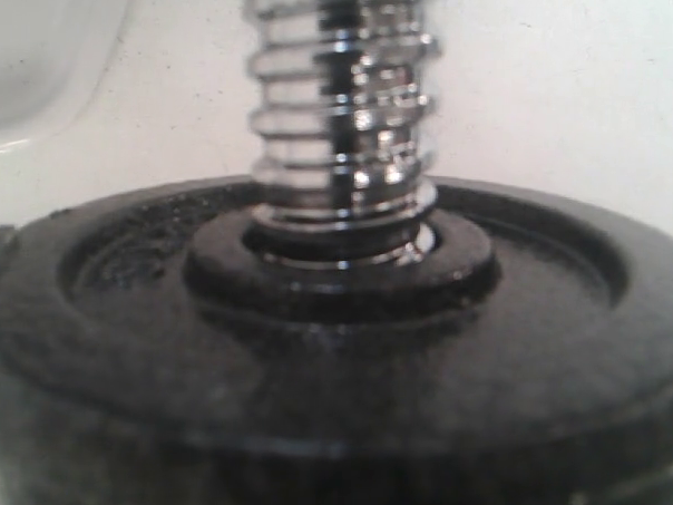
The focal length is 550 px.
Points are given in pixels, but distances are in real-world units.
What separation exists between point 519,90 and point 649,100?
0.157 ft

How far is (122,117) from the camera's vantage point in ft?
0.51

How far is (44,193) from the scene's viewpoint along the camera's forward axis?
15.7 cm

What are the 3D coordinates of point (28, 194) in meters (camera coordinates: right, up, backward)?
(-0.088, 0.017, -0.156)

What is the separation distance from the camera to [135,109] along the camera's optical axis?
15.6cm

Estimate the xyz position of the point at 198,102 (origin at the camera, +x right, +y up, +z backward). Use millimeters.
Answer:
(-40, 44, -159)

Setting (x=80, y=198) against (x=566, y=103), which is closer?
(x=80, y=198)

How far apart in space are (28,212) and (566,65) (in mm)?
175

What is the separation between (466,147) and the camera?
0.584ft

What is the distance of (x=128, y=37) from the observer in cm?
15.4

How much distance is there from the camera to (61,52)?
15.1cm

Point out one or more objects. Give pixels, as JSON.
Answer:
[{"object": "bar", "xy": [344, 113]}]

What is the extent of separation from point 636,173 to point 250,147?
0.13m

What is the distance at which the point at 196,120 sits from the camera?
159 millimetres

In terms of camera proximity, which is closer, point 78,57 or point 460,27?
point 78,57

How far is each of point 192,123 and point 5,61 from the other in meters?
0.05

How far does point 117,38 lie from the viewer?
0.15 metres
